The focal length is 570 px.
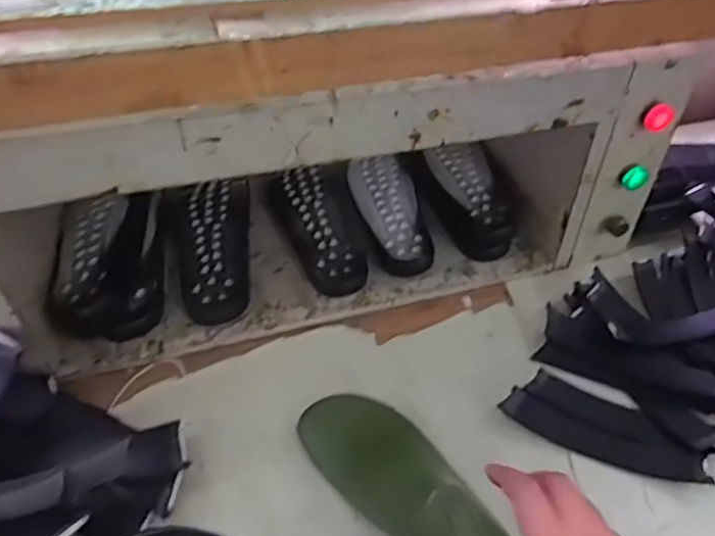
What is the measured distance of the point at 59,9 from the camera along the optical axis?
1.288 feet

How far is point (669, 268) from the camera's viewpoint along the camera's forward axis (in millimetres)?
663

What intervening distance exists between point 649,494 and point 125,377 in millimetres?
509

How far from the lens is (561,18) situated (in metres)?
0.423

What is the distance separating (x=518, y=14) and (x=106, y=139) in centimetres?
32.0

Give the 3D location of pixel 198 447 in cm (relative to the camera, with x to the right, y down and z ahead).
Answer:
(-13.9, 15.8, 53.9)

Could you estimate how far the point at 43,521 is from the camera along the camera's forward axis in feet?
1.600

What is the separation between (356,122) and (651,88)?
30.4 centimetres

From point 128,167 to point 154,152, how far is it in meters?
0.023

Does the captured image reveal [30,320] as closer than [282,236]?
Yes

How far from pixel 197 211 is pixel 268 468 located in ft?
1.127

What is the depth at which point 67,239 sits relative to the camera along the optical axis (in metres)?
0.663

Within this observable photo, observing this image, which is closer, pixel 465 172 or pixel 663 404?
pixel 663 404

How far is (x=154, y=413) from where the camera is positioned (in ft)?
1.826

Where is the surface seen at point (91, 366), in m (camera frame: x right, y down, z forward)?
(-0.260, 0.094, 0.602)

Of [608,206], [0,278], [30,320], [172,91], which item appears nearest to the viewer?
[172,91]

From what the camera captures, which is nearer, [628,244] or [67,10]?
[67,10]

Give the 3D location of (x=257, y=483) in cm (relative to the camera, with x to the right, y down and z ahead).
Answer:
(-8.4, 18.5, 52.1)

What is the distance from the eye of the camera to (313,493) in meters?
0.513

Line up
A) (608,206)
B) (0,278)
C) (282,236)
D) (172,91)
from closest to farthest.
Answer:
(172,91), (0,278), (608,206), (282,236)

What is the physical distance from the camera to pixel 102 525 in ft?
1.594

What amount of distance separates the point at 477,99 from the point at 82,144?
313 millimetres

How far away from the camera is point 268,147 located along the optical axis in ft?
1.526
